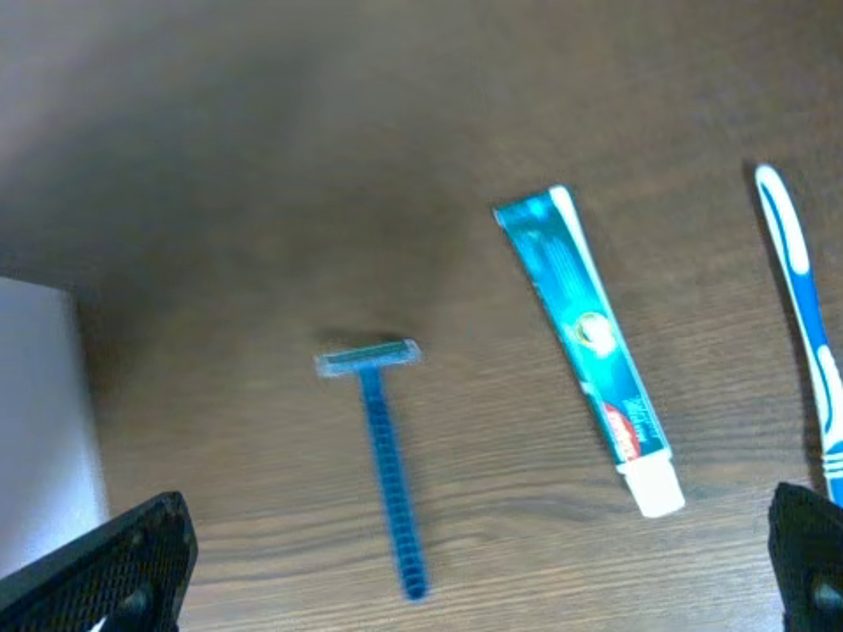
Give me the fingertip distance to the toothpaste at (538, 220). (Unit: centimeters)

18.5 centimeters

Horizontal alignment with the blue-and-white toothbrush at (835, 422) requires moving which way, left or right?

Right

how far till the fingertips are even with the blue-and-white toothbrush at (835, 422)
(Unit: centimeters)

11.4 centimeters

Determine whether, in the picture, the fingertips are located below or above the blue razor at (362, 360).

Below

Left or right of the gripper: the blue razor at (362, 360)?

Left

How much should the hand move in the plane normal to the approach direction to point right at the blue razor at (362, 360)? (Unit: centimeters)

Left: 5.1 centimeters, then down: 6.4 centimeters

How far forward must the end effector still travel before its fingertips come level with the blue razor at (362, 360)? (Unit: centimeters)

16.9 centimeters

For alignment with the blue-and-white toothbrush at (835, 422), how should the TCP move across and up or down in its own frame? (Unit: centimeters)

Right: 14.4 centimeters, then down: 6.0 centimeters

